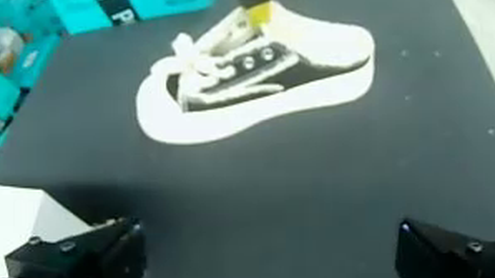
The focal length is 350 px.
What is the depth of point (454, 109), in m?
0.342
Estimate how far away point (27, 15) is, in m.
1.704
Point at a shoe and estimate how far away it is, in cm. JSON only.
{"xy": [238, 77], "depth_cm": 32.1}
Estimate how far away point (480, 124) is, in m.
0.324
